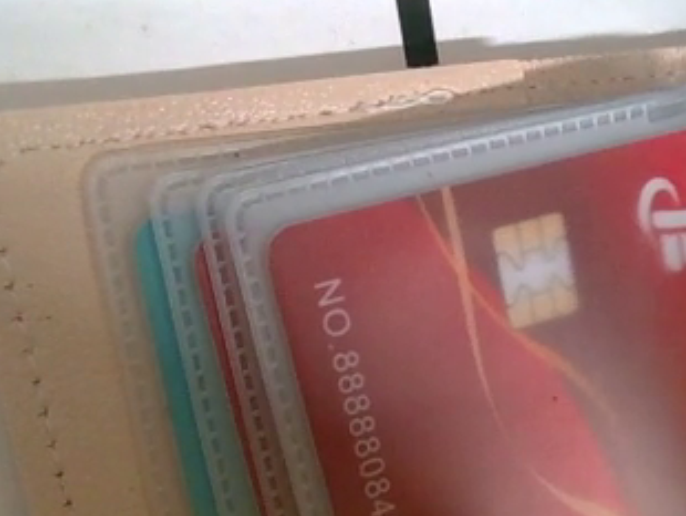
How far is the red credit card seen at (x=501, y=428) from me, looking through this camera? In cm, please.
8.9 centimeters
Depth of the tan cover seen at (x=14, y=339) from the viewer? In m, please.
0.082 meters
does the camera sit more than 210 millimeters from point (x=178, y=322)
No
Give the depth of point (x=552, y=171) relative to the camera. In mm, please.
91 millimeters
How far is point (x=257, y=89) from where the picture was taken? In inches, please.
3.6 inches
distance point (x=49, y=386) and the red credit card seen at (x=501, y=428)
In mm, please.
44 millimeters
